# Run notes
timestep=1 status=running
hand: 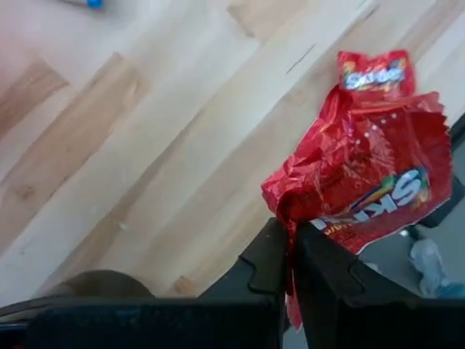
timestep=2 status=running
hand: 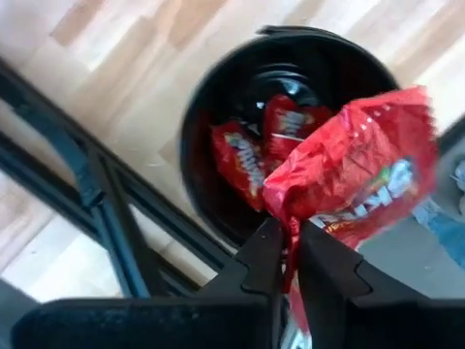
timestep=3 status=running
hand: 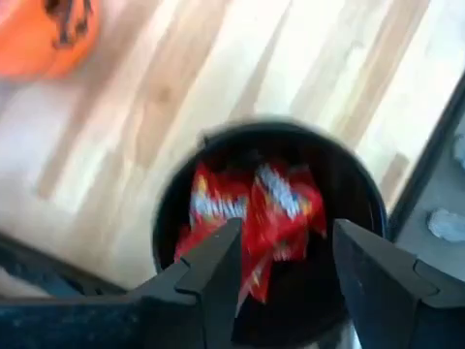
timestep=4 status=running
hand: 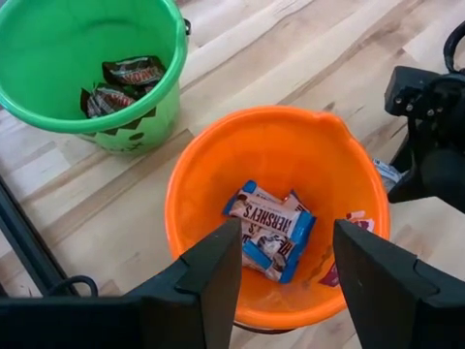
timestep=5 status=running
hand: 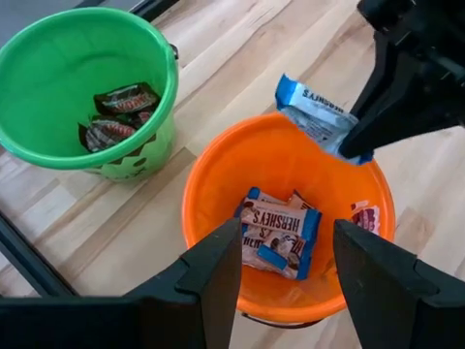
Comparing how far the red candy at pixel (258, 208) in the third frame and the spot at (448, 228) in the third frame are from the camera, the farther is the spot at (448, 228) in the third frame.
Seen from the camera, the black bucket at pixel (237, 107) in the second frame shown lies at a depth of 26.5 cm.
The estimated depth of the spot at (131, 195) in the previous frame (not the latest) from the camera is 37.7 cm.
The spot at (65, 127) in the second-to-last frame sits 25.2 cm from the camera.
